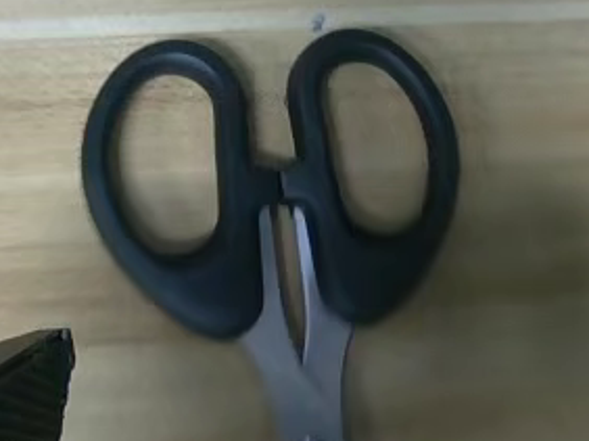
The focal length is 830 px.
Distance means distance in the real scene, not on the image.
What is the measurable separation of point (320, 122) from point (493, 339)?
53 mm

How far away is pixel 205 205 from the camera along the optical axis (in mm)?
160

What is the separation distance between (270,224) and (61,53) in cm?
5.5

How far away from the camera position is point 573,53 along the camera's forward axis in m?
0.17

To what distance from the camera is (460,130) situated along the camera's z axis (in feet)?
0.55

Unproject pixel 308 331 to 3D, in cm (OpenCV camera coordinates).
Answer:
(0.2, 2.0, 15.0)

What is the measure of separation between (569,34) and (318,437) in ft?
0.32

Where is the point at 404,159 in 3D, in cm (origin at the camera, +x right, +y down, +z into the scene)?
(2.1, -1.2, 16.4)

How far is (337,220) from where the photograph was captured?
15.0 cm

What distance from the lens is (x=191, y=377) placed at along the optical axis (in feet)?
0.49

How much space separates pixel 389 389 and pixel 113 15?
92 millimetres

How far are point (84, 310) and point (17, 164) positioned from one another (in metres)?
0.03

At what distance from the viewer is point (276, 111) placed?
0.16 metres

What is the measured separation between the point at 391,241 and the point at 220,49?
53 mm

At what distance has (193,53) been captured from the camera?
0.15 meters

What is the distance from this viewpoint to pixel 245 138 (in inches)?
6.05

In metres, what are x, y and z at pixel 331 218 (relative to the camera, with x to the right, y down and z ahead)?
(0.007, 0.000, 0.150)

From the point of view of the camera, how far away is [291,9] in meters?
0.17
